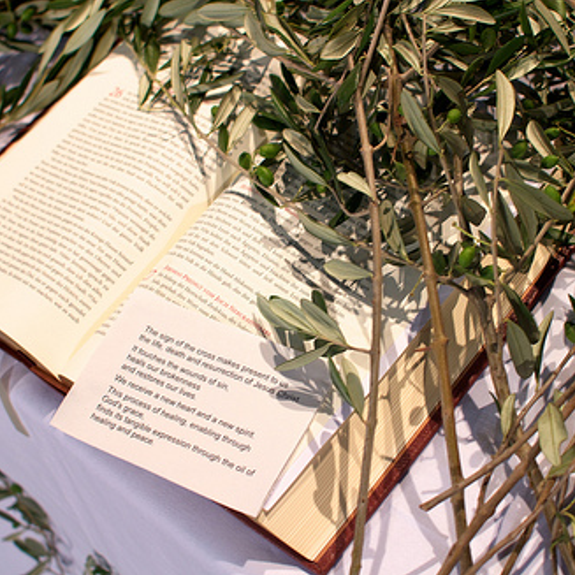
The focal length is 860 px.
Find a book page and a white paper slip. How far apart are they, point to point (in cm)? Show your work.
Book page: pixel (67, 217), depth ≈ 53.1 cm
White paper slip: pixel (192, 403), depth ≈ 45.4 cm
Offset across the image ≈ 13.7 cm
Depth offset = 53.1 - 45.4 = 7.7 cm
Distance = sqrt(offset across the image^2 + depth offset^2) = sqrt(13.7^2 + 7.7^2) = 15.7 cm
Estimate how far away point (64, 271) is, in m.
0.509
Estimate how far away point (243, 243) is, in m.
0.487
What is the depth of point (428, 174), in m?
0.455
